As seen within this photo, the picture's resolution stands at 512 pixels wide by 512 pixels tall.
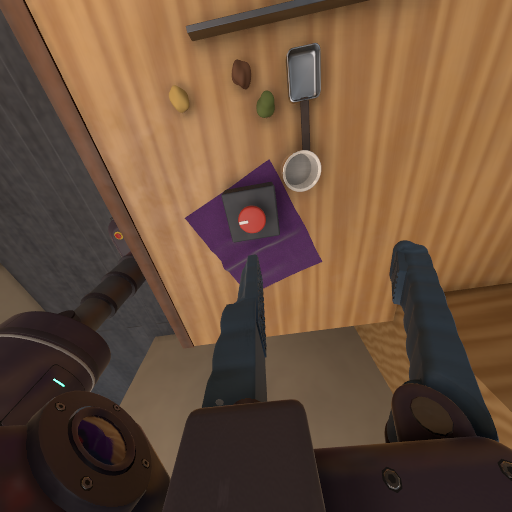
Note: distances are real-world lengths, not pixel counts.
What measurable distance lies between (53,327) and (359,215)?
82.6cm

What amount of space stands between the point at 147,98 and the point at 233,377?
0.482 metres

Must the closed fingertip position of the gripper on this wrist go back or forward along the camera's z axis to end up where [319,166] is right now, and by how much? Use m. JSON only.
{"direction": "forward", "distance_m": 0.168}

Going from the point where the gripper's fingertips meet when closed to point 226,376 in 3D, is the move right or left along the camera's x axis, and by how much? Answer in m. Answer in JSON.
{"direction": "left", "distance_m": 0.018}

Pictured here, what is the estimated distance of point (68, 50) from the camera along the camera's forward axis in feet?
1.078

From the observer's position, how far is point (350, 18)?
12.45 inches

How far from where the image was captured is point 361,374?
4.125 feet

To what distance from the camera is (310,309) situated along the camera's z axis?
2.035 feet

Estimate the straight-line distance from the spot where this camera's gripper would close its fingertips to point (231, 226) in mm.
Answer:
242

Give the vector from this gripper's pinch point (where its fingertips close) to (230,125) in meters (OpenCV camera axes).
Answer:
(-0.055, -0.270, 0.180)

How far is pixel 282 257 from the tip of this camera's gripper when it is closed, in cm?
32.9

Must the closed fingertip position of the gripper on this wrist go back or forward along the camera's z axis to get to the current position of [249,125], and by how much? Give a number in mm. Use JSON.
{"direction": "forward", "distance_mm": 180}

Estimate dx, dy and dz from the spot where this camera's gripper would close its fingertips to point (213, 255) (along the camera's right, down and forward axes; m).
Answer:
(-0.119, -0.015, 0.318)

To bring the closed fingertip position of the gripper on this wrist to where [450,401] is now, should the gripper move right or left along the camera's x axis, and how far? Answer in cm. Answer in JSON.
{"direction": "right", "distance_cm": 6.5}

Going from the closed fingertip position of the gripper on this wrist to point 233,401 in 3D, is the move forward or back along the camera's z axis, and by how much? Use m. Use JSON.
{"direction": "back", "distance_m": 0.126}

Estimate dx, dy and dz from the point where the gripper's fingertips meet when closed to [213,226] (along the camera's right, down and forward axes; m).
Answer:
(-0.110, -0.086, 0.278)

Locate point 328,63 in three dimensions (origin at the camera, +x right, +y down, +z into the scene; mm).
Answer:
(128, -339, 342)

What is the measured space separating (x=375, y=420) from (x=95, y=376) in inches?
52.20

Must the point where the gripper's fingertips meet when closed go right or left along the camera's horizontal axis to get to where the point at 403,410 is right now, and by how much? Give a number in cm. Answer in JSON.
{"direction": "right", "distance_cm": 4.8}

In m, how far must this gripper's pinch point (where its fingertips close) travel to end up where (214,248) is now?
0.324
